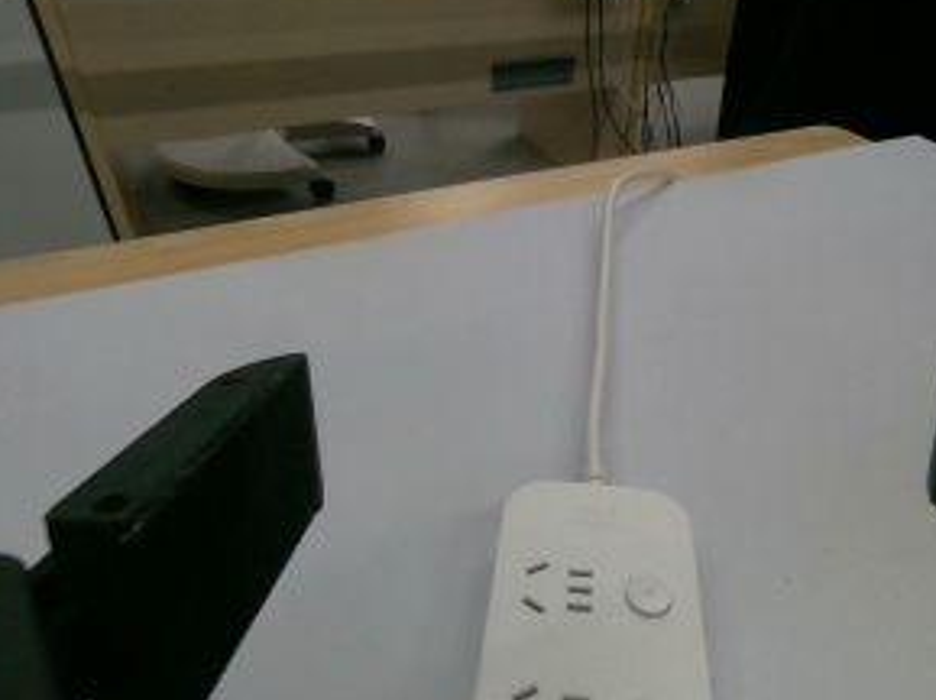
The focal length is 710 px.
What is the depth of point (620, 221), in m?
0.505
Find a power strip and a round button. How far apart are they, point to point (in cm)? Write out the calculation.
Power strip: pixel (594, 656), depth ≈ 20.6 cm
Round button: pixel (649, 591), depth ≈ 22.3 cm
Gap across the image ≈ 2.3 cm
Depth gap = 22.3 - 20.6 = 1.7 cm
Distance = sqrt(gap across the image^2 + depth gap^2) = sqrt(2.3^2 + 1.7^2) = 2.9 cm
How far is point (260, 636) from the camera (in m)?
0.237
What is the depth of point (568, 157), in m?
1.903
